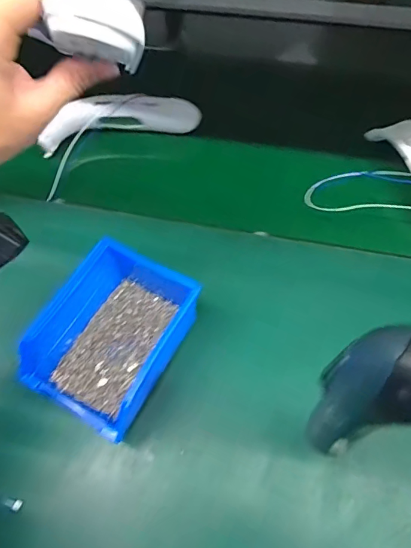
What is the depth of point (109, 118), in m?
0.509
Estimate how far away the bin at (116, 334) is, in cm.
39.2
